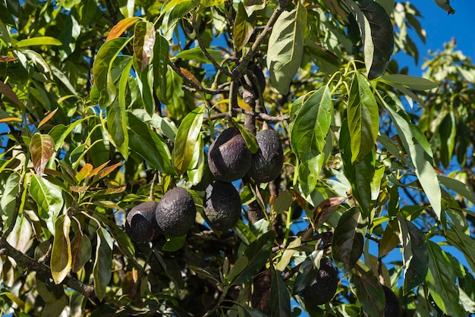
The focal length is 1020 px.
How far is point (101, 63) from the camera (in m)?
1.688
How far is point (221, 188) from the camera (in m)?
1.792
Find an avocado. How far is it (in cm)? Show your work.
Location: (229, 156)
Endpoints: (228, 181), (231, 127)
Size in pixels = √((231 − 228)² + (181 − 127)²) = 54 px
Actual size ≈ 9.1 cm
Distance from the camera = focal length × actual size ÷ size in pixels = 1020 × 9.1 ÷ 54 = 171.9 cm
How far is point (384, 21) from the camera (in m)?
1.575
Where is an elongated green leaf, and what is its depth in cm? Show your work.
Location: (419, 157)
Endpoints: (384, 102), (440, 213)
Size in pixels = √((440 − 384)² + (213 − 102)²) = 124 px
Actual size ≈ 20.0 cm
Distance from the camera = focal length × actual size ÷ size in pixels = 1020 × 20.0 ÷ 124 = 164.5 cm
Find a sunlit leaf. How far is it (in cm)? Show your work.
Location: (61, 249)
Endpoints: (58, 283), (63, 214)
Size in pixels = √((63 − 58)² + (283 − 214)²) = 69 px
Actual size ≈ 11.5 cm
Distance from the camera = focal length × actual size ÷ size in pixels = 1020 × 11.5 ÷ 69 = 170.0 cm
